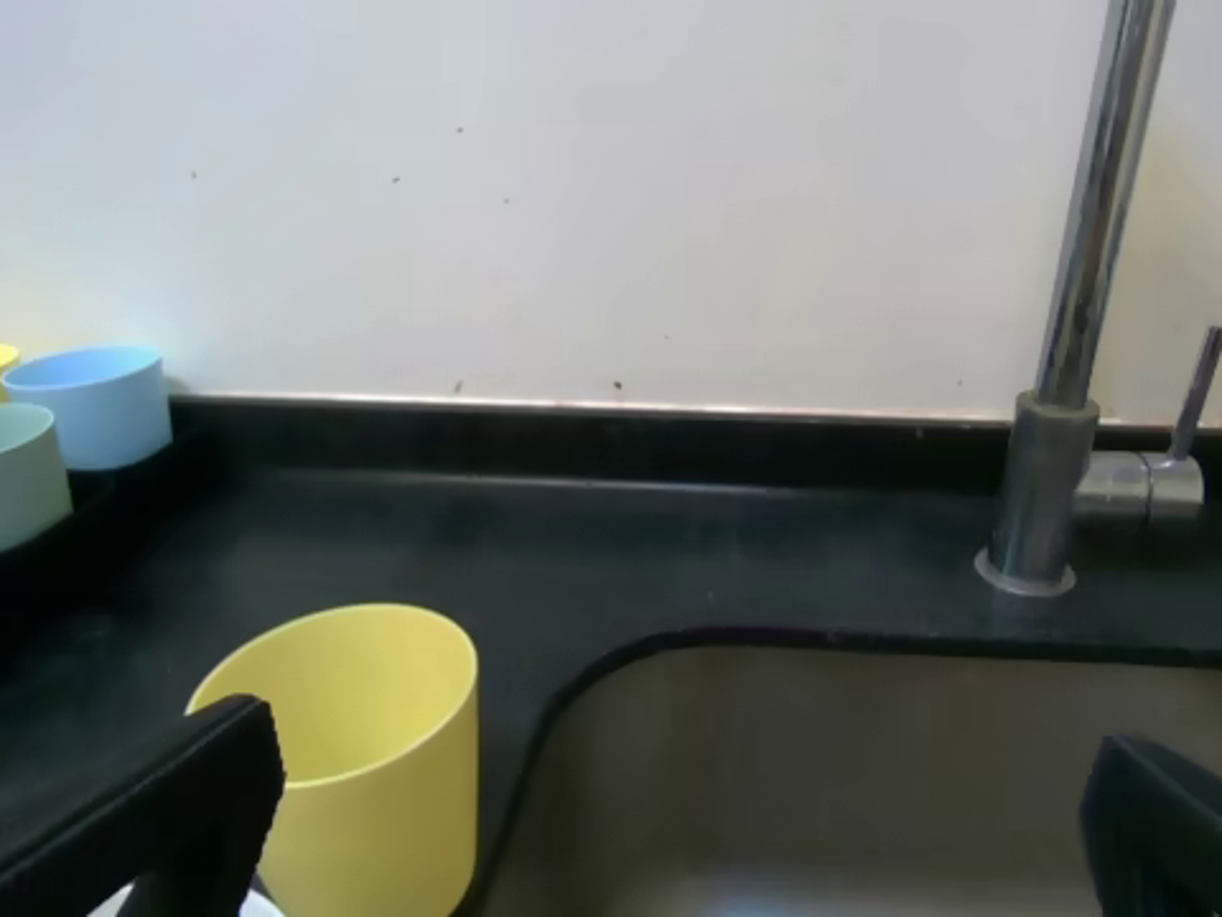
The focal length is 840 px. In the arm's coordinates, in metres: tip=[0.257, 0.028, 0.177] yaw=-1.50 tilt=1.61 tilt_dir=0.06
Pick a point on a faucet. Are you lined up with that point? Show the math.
Faucet: at (1093, 281)
Where the gripper would land if lowered vertically: below the picture
Gap right in the picture ~ 0.172 m
Gap up in the picture ~ 0.287 m
Picture right, in the arm's axes = (cos(yaw), sin(yaw)) = (cos(-1.50), sin(-1.50)) = (0.071, -0.997)
Picture up, in the arm's axes = (-sin(yaw), cos(yaw)) = (0.997, 0.071)
Move = gap right * picture right + gap up * picture up = 0.172 * (0.071, -0.997) + 0.287 * (0.997, 0.071) = (0.298, -0.151) m
New position = tip + move = (0.257, 0.028) + (0.298, -0.151) = (0.555, -0.123) m
Distance to move = sqrt(0.298**2 + (-0.151)**2) = 0.334 m
Lined up (within 0.02 m)? 0.334 >= 0.02, so no
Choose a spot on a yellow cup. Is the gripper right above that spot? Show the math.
Yellow cup: at (342, 739)
Where the gripper would land if lowered vertically: below the picture
Gap right in the picture ~ -0.115 m
Gap up in the picture ~ 0.123 m
Picture right, in the arm's axes = (cos(yaw), sin(yaw)) = (cos(-1.50), sin(-1.50)) = (0.071, -0.997)
Picture up, in the arm's axes = (-sin(yaw), cos(yaw)) = (0.997, 0.071)
Move = gap right * picture right + gap up * picture up = -0.115 * (0.071, -0.997) + 0.123 * (0.997, 0.071) = (0.114, 0.123) m
New position = tip + move = (0.257, 0.028) + (0.114, 0.123) = (0.371, 0.151) m
Distance to move = sqrt(0.114**2 + 0.123**2) = 0.168 m
Lined up (within 0.02 m)? 0.168 >= 0.02, so no
